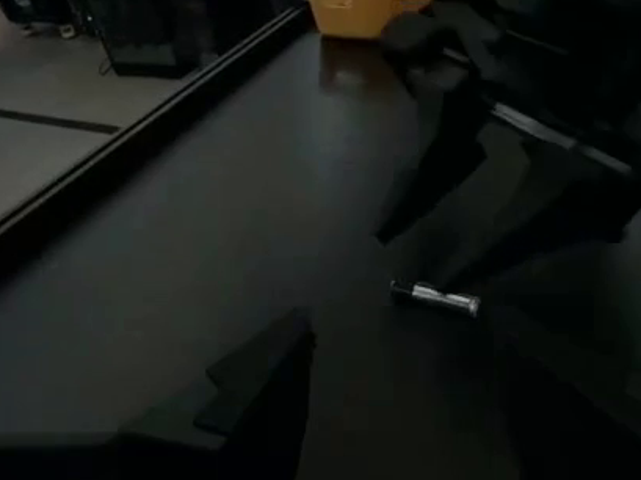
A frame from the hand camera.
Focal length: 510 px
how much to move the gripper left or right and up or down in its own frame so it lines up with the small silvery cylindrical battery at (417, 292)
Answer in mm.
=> Shift 25 mm right and 57 mm down.
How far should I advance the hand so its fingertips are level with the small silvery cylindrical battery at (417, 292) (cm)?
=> 13.7 cm.
